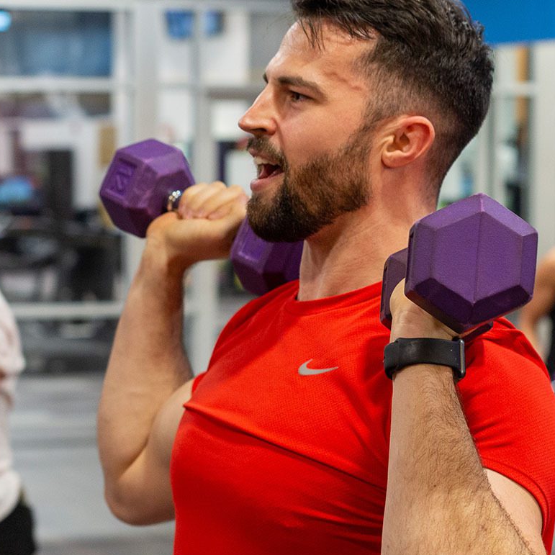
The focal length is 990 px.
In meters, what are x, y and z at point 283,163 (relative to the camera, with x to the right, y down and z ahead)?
(0.01, -0.16, 1.39)

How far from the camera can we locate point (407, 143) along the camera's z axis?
1347 millimetres

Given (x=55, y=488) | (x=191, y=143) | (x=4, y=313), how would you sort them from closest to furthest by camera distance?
(x=4, y=313), (x=55, y=488), (x=191, y=143)

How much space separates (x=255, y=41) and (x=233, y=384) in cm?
574

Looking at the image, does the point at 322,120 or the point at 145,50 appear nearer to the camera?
the point at 322,120

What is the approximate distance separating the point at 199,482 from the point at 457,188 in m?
5.89

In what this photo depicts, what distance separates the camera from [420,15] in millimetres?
1333

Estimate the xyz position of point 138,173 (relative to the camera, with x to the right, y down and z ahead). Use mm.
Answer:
(-251, -188, 1777)

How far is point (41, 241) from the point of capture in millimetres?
7011

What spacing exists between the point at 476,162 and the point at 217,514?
5.75 m

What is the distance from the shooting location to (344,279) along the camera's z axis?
4.64ft

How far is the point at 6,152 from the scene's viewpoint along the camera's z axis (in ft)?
22.5

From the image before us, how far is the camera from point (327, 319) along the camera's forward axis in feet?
4.51

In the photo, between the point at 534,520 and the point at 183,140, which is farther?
the point at 183,140

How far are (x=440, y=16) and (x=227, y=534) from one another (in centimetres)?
76

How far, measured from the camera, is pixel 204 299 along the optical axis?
6329mm

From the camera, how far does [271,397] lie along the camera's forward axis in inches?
51.9

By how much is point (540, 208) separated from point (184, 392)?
17.8 feet

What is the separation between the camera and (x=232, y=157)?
6514 millimetres

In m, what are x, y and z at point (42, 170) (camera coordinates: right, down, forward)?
(-1.66, -0.76, 6.96)

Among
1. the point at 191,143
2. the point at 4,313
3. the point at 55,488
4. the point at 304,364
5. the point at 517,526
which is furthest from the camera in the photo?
the point at 191,143

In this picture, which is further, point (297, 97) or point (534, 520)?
point (297, 97)

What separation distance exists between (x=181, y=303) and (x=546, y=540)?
802 millimetres
